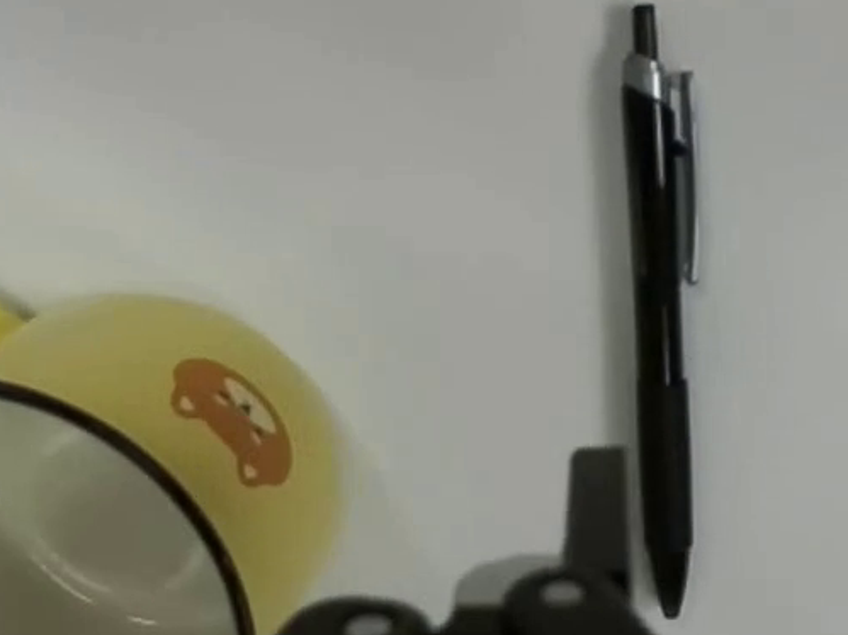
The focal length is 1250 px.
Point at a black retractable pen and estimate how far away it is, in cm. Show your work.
Pixel: (660, 325)
Edges: (653, 5), (678, 614)
Apparent span = sqrt((678 - 653)^2 + (614 - 5)^2) = 610 px
Actual span: about 13.9 cm
Depth = focal length * actual span / apparent span = 1250 * 13.9 / 610 = 28.5 cm
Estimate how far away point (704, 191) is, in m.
0.270
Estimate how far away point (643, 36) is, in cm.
25.9
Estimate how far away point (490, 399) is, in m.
0.287
